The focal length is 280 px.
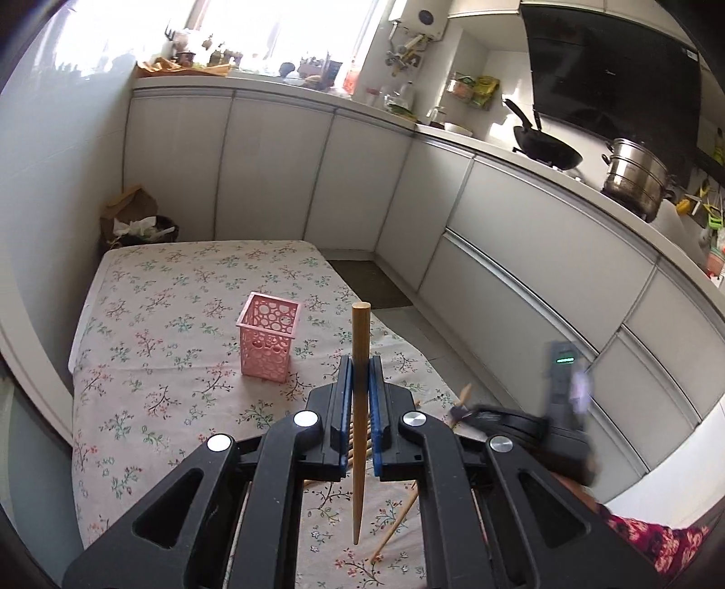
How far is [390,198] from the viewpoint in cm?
130.7

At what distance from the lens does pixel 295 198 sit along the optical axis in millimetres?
1091

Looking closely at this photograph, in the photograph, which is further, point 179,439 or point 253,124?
point 253,124

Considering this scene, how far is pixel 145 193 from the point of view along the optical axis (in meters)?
0.66

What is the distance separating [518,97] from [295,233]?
4.831ft

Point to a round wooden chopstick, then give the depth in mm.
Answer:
[360,331], 113 mm

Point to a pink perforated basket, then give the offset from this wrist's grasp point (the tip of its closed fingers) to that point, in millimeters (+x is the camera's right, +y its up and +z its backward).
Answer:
(268,338), offset (-121, -17, -212)

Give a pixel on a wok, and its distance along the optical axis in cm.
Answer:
(548, 152), 80.3 cm

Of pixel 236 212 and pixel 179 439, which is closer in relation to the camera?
pixel 179 439

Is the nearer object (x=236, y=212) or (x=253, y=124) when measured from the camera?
(x=253, y=124)

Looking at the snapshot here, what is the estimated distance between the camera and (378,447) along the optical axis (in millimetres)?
70

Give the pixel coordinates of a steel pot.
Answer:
[635,181]

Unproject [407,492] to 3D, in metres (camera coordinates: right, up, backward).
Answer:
(0.057, -0.249, -0.292)

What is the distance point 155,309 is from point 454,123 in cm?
172.6

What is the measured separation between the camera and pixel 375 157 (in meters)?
1.14

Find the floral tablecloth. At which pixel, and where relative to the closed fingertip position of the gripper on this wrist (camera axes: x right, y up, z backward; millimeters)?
[159, 317], offset (-359, -1, -268)

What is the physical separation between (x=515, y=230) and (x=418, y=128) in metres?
0.67

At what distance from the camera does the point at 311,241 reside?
1265mm

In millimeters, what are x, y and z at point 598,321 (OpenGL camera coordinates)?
(647, -65, -567)

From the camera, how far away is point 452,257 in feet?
3.39

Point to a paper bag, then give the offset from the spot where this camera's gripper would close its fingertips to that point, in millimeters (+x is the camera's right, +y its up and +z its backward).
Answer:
[136, 222], offset (-635, 245, -443)

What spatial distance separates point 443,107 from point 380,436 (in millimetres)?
1734

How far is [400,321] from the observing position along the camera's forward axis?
1.17 meters
